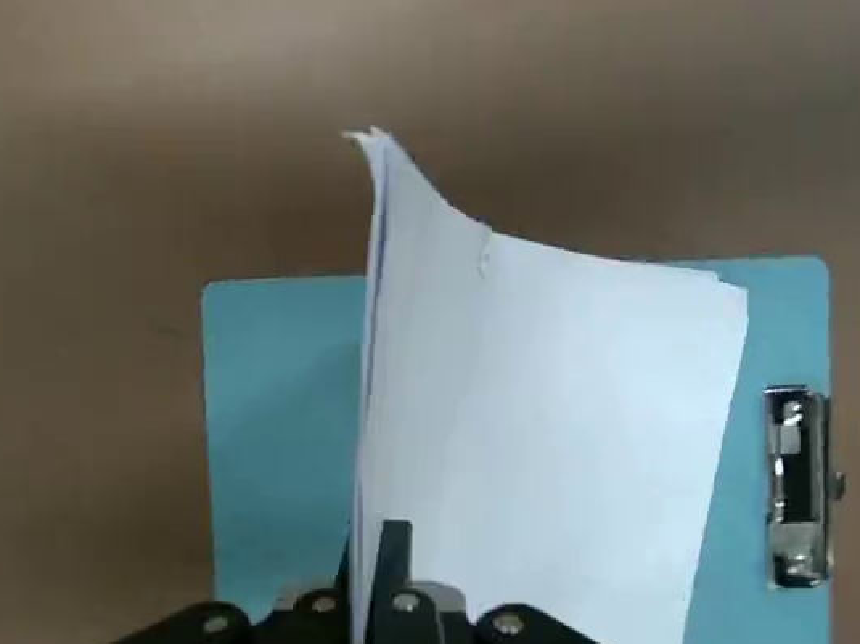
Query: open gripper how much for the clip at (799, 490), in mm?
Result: Around 32mm.
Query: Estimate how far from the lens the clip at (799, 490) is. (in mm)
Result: Around 294mm.
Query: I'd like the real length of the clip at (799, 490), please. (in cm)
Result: Around 9.6cm.
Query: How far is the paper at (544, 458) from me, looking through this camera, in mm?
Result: Around 282mm.
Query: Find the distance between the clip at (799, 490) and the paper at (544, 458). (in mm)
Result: Around 127mm.
